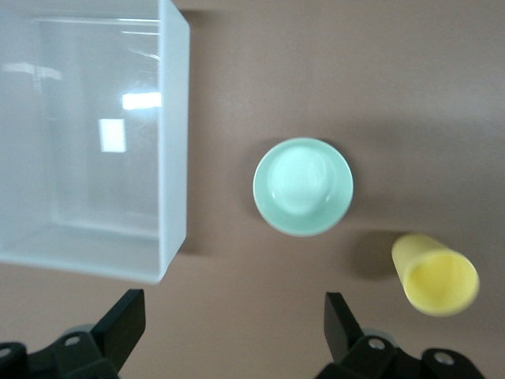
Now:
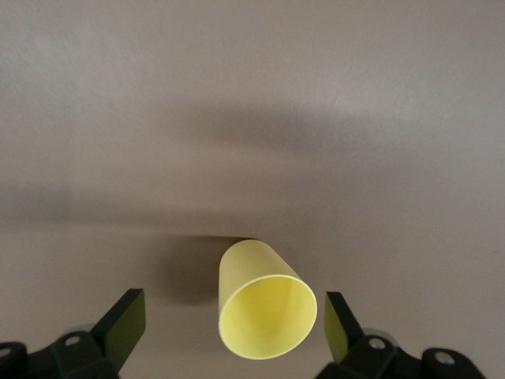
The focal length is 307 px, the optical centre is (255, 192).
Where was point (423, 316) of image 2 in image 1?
out of view
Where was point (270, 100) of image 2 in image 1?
[429, 133]
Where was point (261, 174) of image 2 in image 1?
[423, 185]
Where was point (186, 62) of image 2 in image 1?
[371, 116]
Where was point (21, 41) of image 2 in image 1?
[280, 117]
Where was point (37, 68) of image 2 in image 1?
[286, 130]
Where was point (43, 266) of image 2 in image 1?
[279, 246]
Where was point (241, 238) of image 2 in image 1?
[408, 232]
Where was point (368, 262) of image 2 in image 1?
out of view
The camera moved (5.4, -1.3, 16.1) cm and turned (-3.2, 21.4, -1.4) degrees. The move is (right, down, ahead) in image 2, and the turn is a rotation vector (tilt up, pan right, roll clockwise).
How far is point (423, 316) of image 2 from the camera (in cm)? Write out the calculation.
In image 1: out of view, so can't triangulate
Estimated depth ≈ 38.2 cm
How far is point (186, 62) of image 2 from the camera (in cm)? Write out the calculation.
In image 1: (371, 116)
Lens distortion: small
With the camera's turn undone = (371, 116) rotated by (3.2, -21.4, 1.4) degrees = (254, 104)
Disparity in x = 254 - 186 = 68 px
Pixels from centre = 254 - 255 = -1 px
Depth = (focal length · move right - pixels from centre · move ahead) / disparity = (307 · 5.4 - (-1) · 16.1) / 68 = (1657.8 - (-16.1)) / 68 = 1673.9 / 68 = 24.6 cm
